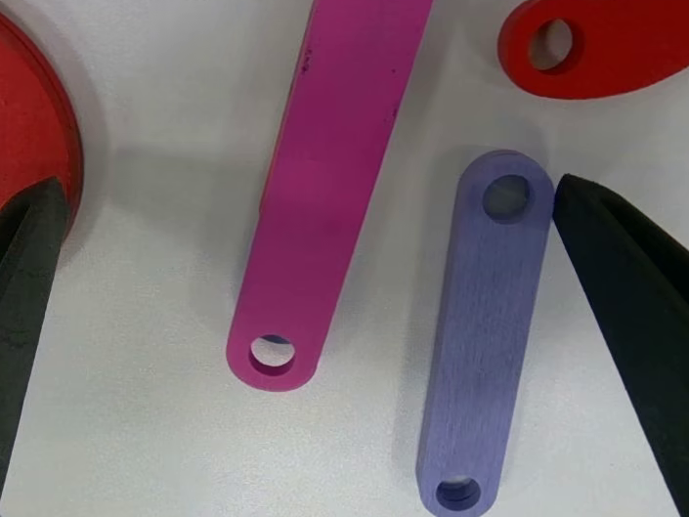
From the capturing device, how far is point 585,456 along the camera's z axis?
0.522 feet

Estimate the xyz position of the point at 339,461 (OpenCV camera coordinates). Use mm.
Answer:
(-2, 49, 157)

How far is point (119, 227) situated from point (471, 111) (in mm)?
77

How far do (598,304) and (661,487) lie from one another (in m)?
0.077

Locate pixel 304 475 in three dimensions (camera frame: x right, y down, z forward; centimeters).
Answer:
(-1.0, 5.3, 15.8)

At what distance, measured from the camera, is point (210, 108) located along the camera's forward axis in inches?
4.90

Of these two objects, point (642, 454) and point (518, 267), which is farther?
point (642, 454)

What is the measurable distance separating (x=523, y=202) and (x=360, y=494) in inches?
3.21

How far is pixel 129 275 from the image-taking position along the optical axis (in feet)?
0.448

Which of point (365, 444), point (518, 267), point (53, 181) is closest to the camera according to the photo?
point (53, 181)

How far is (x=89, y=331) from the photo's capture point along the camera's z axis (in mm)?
141

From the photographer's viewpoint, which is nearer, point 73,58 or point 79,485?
point 73,58

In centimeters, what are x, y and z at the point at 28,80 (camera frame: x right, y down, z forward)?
(-6.0, -3.4, 11.3)

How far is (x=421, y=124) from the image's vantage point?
0.128m

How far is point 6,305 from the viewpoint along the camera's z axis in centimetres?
8.5

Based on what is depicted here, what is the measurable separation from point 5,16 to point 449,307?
10.8cm

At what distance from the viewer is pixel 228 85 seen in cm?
12.3

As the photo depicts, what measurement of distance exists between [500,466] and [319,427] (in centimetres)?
4.2

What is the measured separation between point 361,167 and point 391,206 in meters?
0.017

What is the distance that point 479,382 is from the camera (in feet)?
0.467

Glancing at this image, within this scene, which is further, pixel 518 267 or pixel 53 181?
pixel 518 267

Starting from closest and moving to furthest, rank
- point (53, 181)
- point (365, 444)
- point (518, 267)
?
point (53, 181) → point (518, 267) → point (365, 444)

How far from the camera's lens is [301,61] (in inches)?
4.41
